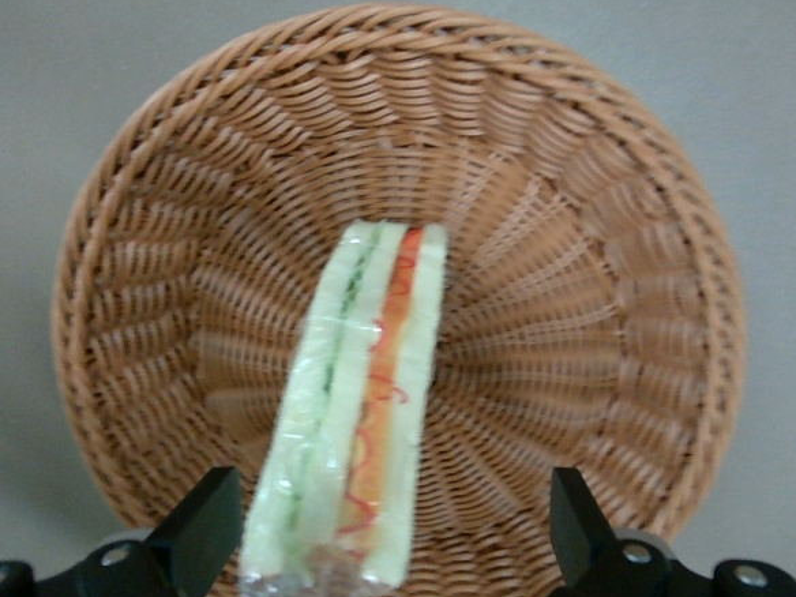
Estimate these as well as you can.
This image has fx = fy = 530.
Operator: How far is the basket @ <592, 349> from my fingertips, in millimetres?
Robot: About 137 millimetres
